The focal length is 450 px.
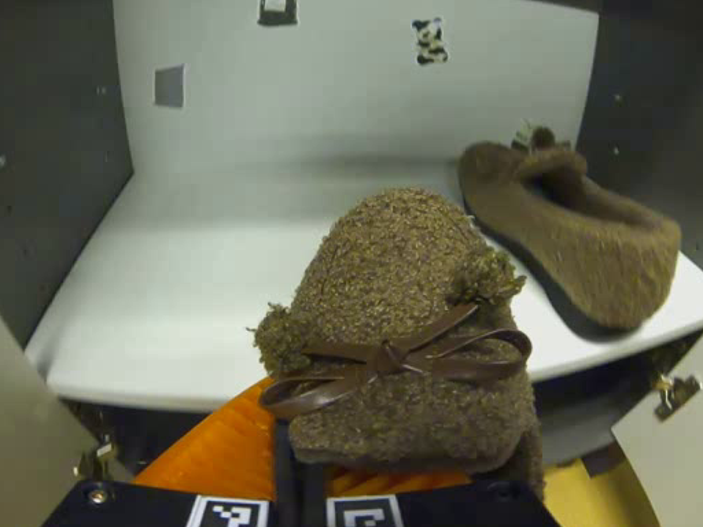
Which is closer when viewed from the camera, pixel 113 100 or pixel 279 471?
pixel 279 471

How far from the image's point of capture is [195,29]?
1.007ft

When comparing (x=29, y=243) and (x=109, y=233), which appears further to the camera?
(x=109, y=233)

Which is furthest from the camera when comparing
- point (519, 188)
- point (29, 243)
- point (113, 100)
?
point (113, 100)

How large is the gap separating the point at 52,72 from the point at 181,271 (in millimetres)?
170

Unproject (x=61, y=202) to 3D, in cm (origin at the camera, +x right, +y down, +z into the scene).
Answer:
(-19.1, -3.9, 24.1)

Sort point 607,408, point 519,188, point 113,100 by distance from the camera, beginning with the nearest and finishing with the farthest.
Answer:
point 519,188 → point 113,100 → point 607,408

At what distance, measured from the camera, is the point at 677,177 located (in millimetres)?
298

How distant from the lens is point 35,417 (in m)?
0.170

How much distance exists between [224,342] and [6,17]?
229 millimetres

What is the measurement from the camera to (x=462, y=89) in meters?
0.389

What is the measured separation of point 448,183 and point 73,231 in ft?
1.044

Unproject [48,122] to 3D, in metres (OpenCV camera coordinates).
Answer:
(-0.187, -0.092, 0.211)

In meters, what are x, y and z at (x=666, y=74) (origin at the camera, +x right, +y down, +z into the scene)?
(0.290, -0.168, 0.282)

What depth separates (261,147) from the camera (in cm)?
39.7

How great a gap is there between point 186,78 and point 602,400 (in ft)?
1.785

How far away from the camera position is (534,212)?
0.837 ft

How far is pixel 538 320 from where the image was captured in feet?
0.775

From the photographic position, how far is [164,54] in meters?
0.316

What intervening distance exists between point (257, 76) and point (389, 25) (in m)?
0.131

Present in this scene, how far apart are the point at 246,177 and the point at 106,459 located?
0.298 meters

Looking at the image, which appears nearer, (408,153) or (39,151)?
(39,151)

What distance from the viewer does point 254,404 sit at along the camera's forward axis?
0.119m
